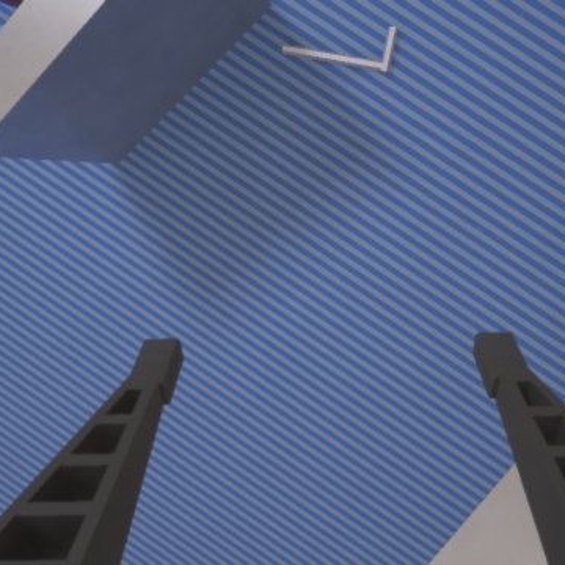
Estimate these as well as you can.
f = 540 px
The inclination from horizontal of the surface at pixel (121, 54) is 90 degrees.
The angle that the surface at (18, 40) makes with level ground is 0 degrees.
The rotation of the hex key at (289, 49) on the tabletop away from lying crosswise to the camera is 11 degrees.
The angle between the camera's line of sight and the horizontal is 73 degrees.
